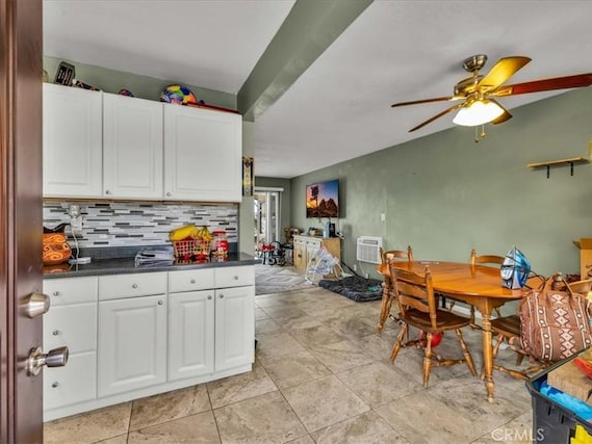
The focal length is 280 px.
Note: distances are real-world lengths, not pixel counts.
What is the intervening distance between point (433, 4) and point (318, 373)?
246cm

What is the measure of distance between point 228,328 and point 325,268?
3225mm

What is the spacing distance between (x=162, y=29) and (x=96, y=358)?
2.08 m

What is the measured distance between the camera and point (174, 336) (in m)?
1.88

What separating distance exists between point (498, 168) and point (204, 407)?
141 inches

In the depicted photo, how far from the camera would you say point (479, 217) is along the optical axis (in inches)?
129

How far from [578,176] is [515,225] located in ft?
2.26

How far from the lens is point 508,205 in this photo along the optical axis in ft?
9.76

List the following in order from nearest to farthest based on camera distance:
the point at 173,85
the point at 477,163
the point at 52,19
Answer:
the point at 52,19 → the point at 173,85 → the point at 477,163

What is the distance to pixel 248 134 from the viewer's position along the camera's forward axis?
8.74 feet

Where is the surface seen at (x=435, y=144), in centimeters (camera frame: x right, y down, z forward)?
(191, -107, 377)

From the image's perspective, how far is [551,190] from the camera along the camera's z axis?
2.62m

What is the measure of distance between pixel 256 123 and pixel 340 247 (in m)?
3.28

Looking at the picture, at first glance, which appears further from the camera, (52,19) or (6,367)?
(52,19)

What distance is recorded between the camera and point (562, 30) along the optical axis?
167 centimetres

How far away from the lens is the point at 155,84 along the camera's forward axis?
7.89 feet

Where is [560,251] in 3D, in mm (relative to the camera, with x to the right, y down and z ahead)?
(2518, 278, 2576)

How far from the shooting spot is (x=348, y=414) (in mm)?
1673

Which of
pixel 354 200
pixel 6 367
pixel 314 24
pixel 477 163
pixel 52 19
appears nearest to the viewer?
pixel 6 367

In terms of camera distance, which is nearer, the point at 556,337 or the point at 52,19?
the point at 556,337

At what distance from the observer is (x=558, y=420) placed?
1.66ft

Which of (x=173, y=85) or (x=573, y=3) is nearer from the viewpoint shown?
(x=573, y=3)

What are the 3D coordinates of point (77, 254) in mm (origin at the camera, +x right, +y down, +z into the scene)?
(-1555, 231, 2061)
